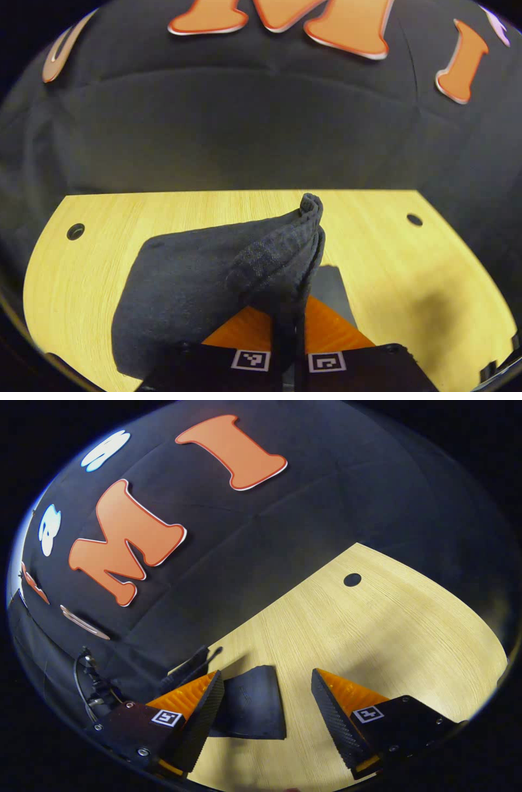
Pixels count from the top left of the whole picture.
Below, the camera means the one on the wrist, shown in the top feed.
Operator: distance camera the bench near <396, 275>
Answer in m.
Robot: 0.340 meters or so.
Operator: Depth check: which is nearer the camera, the spot at pixel <138, 109> or the spot at pixel <369, 157>?
Robot: The spot at pixel <138, 109> is closer to the camera.
Operator: Of the spot at pixel <180, 92> and the spot at pixel <267, 143>, which lies nearer to the camera?
Robot: The spot at pixel <180, 92> is closest.
Operator: In three-dimensional space, how far apart are the spot at pixel <297, 134> and the bench near <396, 275>, in m?
Robot: 0.394 meters or so.
